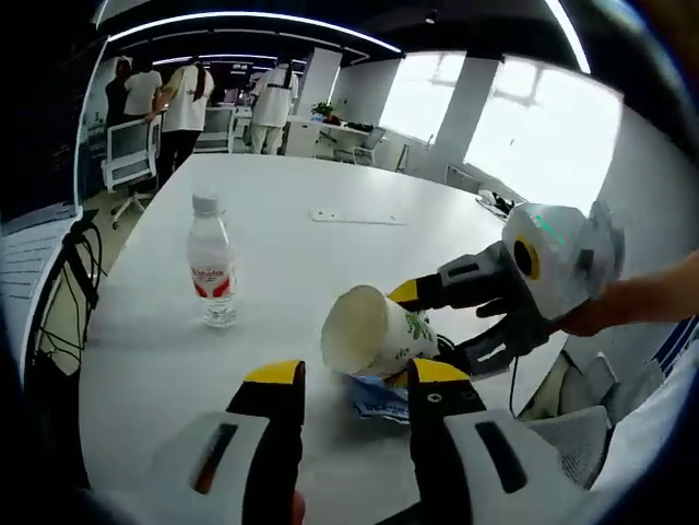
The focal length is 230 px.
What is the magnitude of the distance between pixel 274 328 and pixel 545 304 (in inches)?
11.65

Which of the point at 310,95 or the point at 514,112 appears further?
the point at 310,95

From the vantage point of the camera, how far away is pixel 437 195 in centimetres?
111.1

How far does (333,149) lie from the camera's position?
3531mm

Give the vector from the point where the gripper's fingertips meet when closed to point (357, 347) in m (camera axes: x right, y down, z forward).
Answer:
(0.003, 0.005, 0.018)

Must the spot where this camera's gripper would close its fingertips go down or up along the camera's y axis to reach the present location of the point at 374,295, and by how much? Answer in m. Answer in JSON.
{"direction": "up", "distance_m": 0.027}

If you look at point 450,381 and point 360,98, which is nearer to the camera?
point 450,381

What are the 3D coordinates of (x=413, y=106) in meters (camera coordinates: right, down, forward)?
(1.012, -2.744, 3.359)

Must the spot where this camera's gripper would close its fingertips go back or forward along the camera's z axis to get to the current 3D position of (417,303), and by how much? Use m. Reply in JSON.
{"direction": "forward", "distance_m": 0.063}

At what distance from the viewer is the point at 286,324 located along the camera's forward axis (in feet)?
0.98

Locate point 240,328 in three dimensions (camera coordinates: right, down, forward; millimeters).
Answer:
(-153, 89, 268)

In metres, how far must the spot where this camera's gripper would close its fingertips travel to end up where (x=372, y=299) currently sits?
0.04

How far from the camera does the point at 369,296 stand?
15.6 centimetres

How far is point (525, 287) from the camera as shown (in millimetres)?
127

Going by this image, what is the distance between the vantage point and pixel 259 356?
247 millimetres

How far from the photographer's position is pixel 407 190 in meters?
0.99

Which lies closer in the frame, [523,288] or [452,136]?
[523,288]

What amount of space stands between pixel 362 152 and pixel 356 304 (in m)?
3.24

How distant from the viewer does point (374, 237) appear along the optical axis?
55.4cm

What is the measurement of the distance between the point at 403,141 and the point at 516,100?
2146 millimetres

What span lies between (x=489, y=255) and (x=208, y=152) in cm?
253.7

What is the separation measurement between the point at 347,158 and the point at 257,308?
3246 mm

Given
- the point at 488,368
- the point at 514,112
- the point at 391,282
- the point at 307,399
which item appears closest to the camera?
the point at 488,368

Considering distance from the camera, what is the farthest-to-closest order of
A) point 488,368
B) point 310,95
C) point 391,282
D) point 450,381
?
point 310,95
point 391,282
point 488,368
point 450,381

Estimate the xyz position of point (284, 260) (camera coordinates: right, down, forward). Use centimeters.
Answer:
(-12.9, 0.0, 40.0)

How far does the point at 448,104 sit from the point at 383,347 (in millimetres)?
3696

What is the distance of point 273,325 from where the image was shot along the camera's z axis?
0.950 ft
